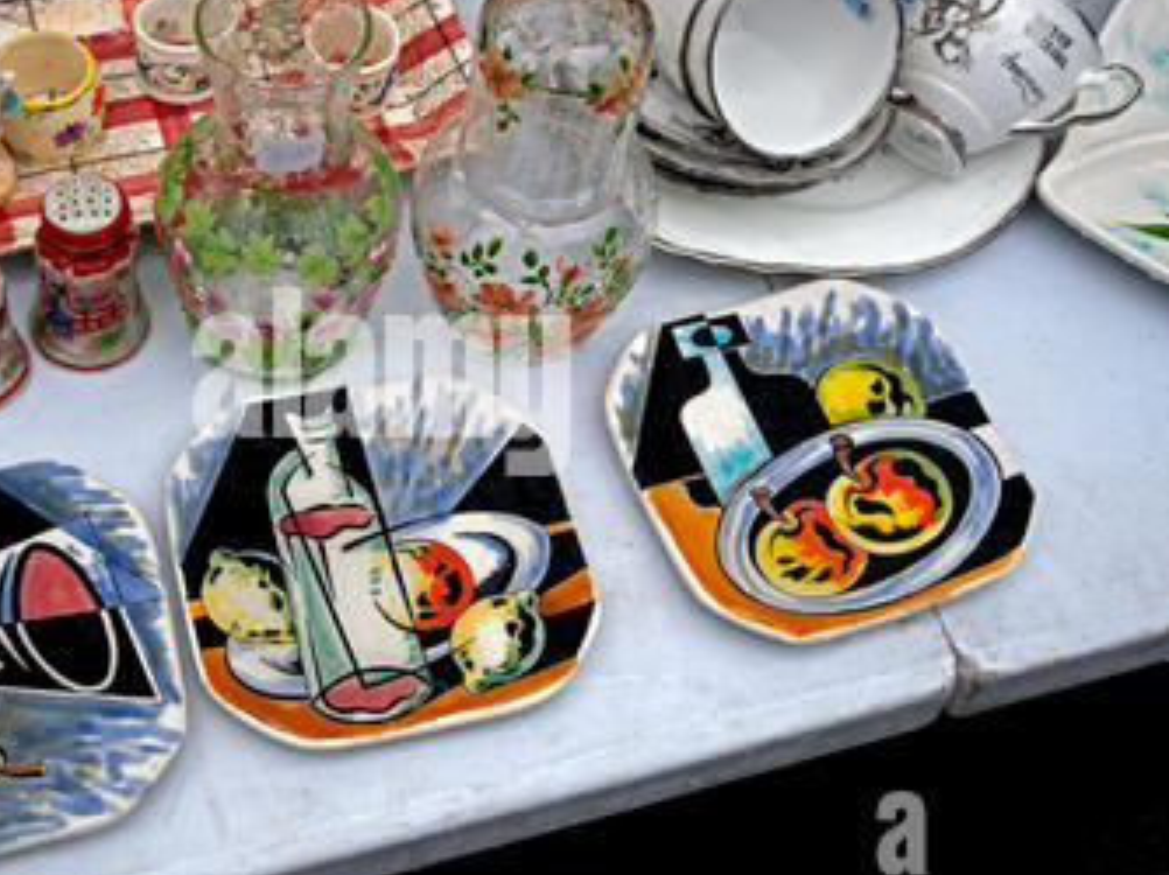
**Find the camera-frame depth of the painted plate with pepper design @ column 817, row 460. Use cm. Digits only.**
97.6

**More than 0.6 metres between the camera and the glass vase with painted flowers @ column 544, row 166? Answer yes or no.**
Yes.

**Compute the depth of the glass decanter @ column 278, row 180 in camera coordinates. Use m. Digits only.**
0.949

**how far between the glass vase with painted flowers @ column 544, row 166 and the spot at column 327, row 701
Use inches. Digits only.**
10.1

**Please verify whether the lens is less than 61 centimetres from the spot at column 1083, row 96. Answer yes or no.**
No.

